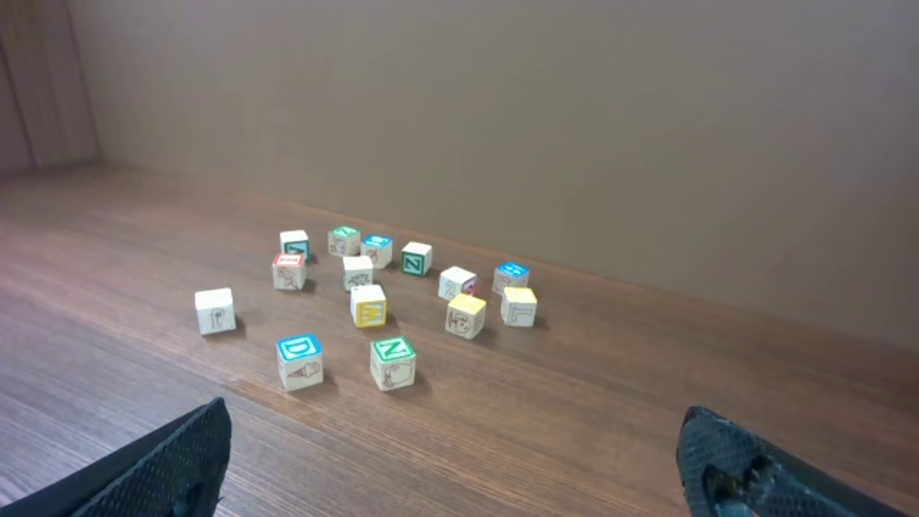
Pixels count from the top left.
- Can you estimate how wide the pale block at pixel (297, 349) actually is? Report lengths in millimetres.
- I'd put it at 32 mm.
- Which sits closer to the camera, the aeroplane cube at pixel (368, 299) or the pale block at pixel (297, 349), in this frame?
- The closer one is the pale block.
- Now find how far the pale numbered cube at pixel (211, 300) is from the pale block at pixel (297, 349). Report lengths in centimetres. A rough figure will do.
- Close to 12 cm.
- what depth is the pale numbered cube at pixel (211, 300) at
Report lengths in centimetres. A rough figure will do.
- Roughly 43 cm from the viewpoint.
